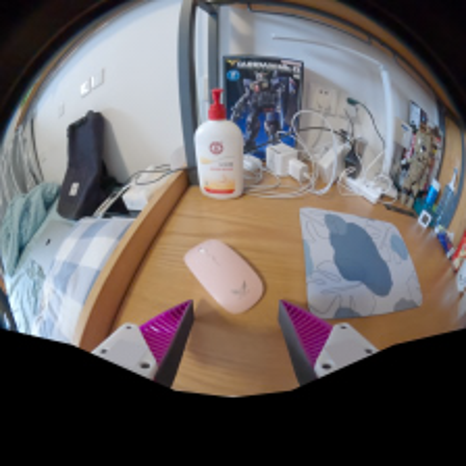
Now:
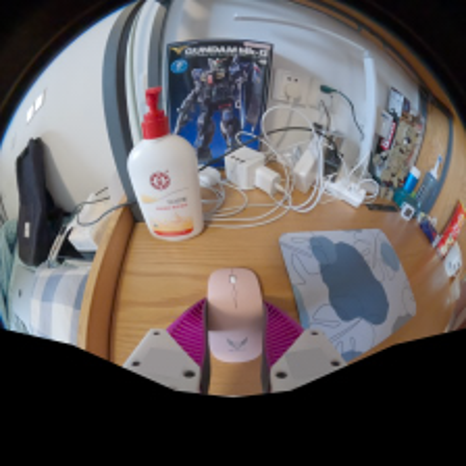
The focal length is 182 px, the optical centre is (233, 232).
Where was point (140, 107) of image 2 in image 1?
[201, 102]
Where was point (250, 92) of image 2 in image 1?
[287, 100]
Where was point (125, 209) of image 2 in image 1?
[184, 172]
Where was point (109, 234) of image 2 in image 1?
[169, 184]
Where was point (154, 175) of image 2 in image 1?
[213, 144]
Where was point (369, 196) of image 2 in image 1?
[388, 198]
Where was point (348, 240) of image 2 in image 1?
[360, 223]
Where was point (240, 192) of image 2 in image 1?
[275, 176]
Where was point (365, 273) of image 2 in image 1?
[371, 250]
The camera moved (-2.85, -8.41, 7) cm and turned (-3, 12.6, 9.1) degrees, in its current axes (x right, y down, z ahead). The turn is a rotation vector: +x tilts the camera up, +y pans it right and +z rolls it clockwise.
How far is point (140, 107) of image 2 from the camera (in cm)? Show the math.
Match in image 1: (201, 102)
Lens distortion: too large to triangulate
Depth by eye ≈ 29.7 cm
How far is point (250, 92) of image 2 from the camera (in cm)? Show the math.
Match in image 1: (287, 100)
Lens distortion: too large to triangulate
Depth by eye ≈ 26.3 cm
